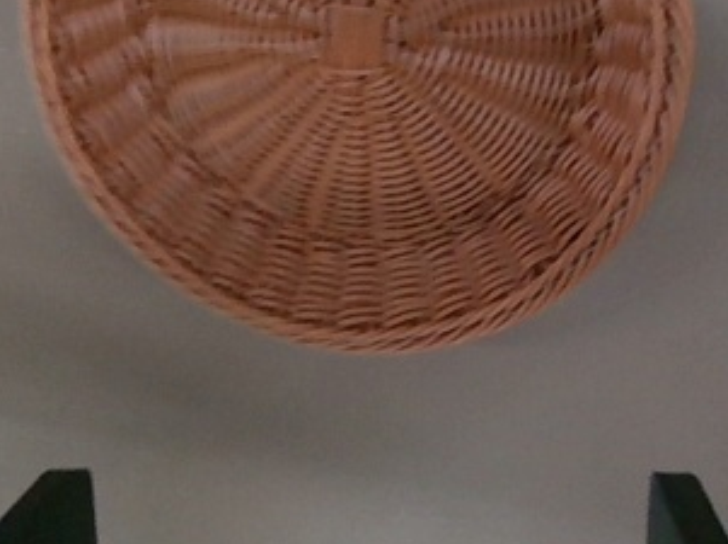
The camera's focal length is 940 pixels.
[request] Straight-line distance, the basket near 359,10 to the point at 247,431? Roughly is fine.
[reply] 0.26 m
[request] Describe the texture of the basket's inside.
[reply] It has a woven wicker texture with ribs fanning out from a square patch near the middle.
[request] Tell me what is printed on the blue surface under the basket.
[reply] The surface is grey, with no visible print.
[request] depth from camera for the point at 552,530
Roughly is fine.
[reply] 0.56 m
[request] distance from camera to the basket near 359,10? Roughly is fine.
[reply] 0.43 m
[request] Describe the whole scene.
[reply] A round, woven, orange-brown basket sits on a plain grey surface, partly cut off by the top of the photo. Two dark gripper fingers show at the bottom left and bottom right corners. Nothing is in the basket as far as can be seen.
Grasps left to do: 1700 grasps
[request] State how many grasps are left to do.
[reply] 1700 grasps
